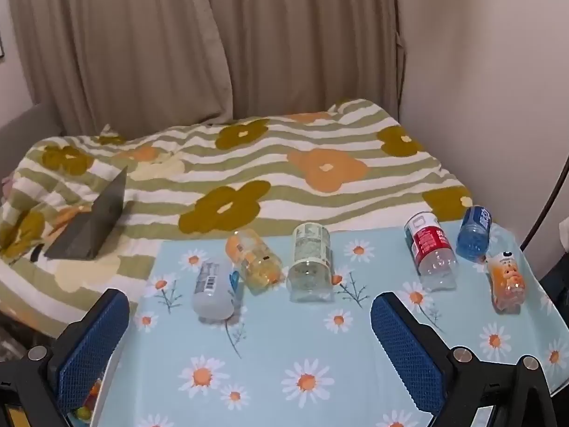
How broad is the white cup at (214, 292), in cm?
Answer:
5.2 cm, roughly.
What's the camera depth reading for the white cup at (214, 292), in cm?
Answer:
About 36.5 cm.
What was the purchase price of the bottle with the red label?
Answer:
The photo cannot show its price.
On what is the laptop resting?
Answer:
On the bed
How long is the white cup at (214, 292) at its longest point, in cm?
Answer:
around 9.3 cm
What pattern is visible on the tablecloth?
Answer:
The tablecloth displays white daisies with orange centres on a light blue background.
